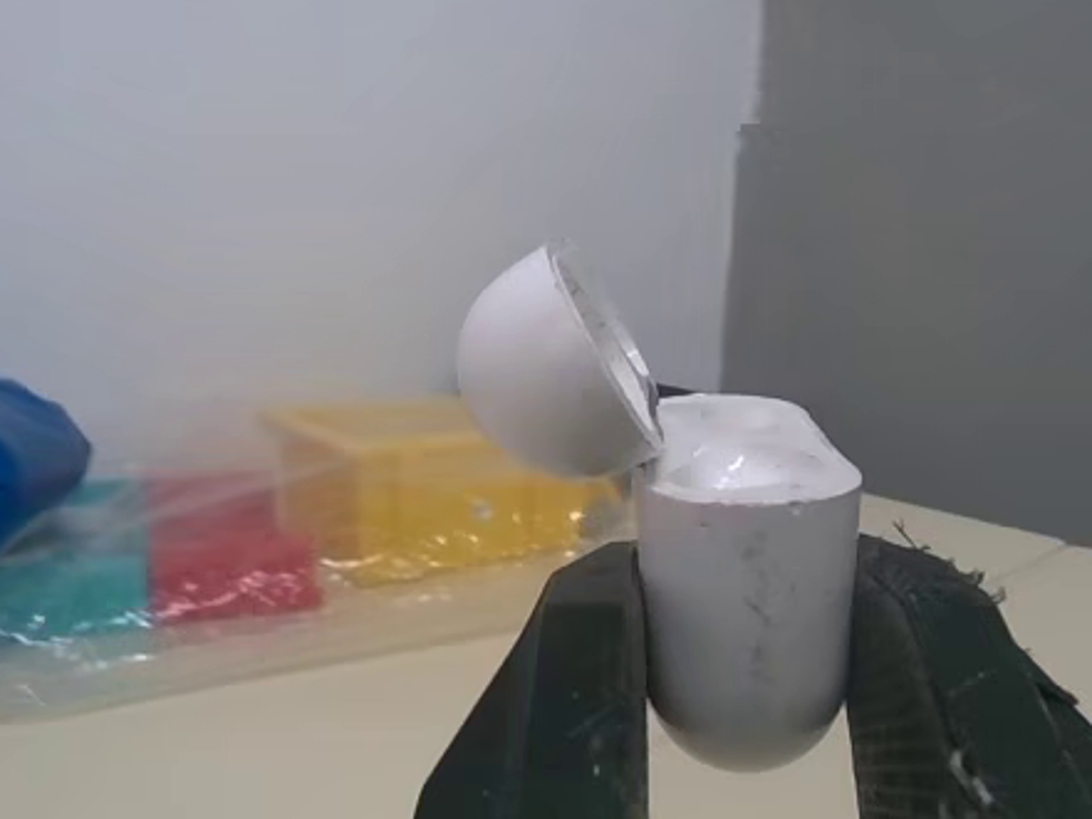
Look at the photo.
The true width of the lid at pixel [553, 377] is 1.5 cm.
